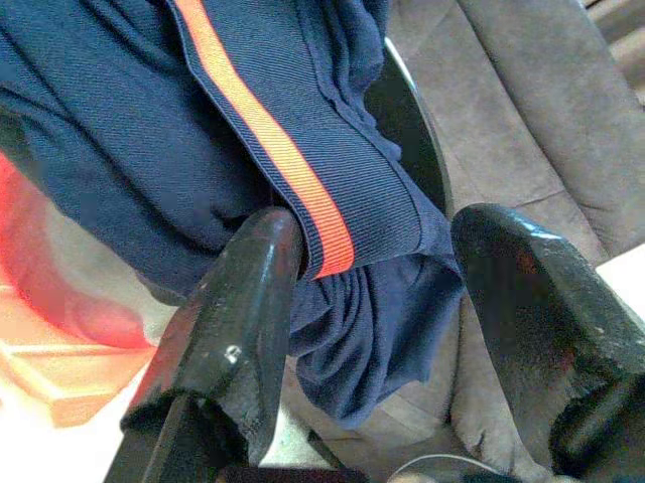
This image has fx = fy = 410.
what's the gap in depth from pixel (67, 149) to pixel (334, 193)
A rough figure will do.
1 inch
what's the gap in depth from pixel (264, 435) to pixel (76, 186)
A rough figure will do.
1 inch
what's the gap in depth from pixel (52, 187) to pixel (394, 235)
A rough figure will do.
1 inch
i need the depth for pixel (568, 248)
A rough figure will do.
3 inches
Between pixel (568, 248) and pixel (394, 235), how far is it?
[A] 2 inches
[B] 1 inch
A
